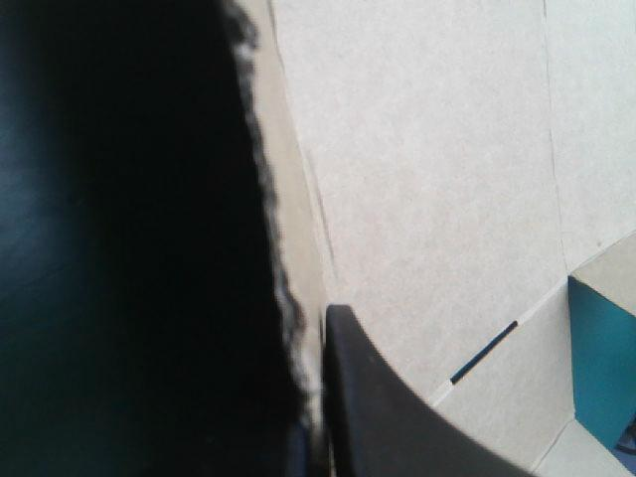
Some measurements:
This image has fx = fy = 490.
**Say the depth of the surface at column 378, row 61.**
Roughly 180 millimeters.

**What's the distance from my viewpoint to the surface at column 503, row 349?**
Roughly 262 millimeters.

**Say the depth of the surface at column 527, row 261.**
Roughly 270 millimeters.

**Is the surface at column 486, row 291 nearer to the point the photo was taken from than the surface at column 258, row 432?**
No.

